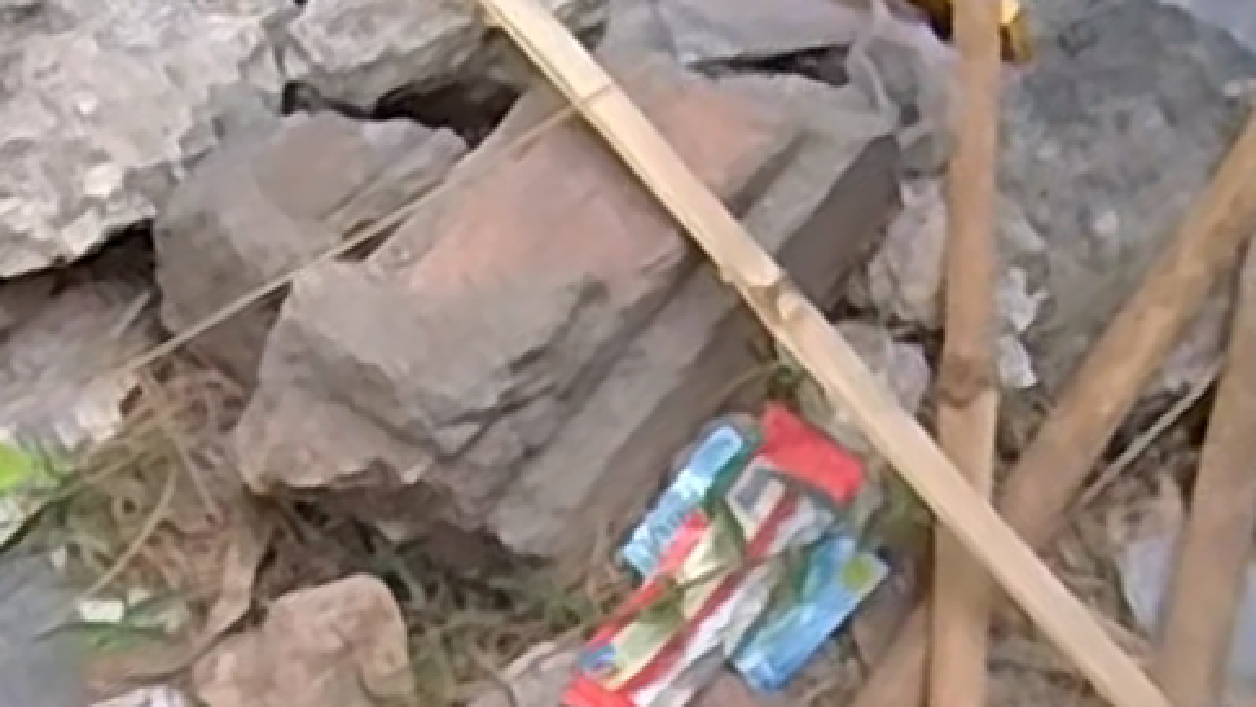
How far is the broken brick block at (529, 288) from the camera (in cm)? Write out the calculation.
Opposite edges: (798, 82), (383, 536)
Actual span: about 30.4 cm
Span in the image = sqrt((798 - 383)^2 + (536 - 82)^2) = 615 px
Focal length: about 1950 px
Distance from the camera = focal length * actual span / span in the image = 1950 * 30.4 / 615 = 96.4 cm
